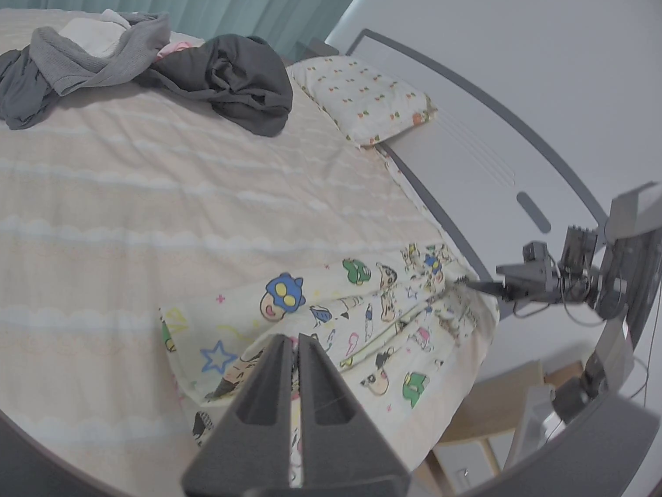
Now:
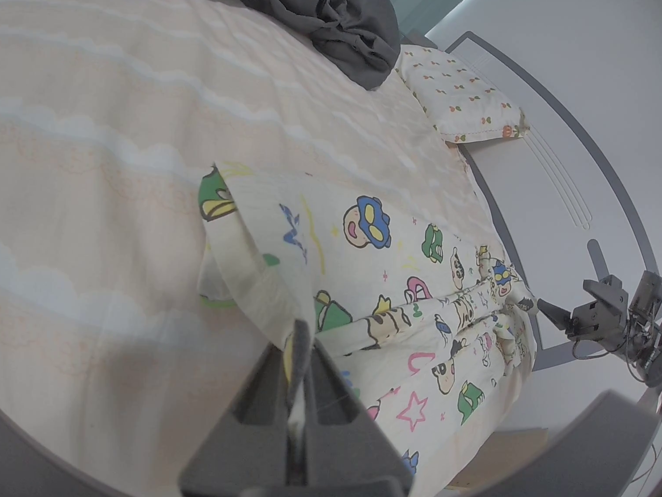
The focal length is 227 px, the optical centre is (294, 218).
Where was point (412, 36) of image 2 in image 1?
[313, 46]
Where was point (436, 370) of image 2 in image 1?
[365, 382]
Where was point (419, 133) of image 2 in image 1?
[330, 158]
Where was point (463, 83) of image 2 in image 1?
[367, 84]
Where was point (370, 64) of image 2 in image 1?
[269, 113]
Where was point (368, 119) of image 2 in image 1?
[274, 179]
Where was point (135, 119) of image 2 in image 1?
[90, 292]
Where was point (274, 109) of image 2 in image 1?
[187, 224]
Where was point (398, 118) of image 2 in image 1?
[306, 155]
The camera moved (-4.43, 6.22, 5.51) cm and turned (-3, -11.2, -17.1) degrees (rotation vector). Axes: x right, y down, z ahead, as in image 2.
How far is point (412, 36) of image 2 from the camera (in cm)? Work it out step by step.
Same point in image 1: (313, 46)
Lens distortion: too large to triangulate
Depth ≈ 108.9 cm
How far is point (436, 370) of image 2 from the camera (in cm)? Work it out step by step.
Same point in image 1: (365, 382)
Lens distortion: too large to triangulate
Depth ≈ 12.6 cm
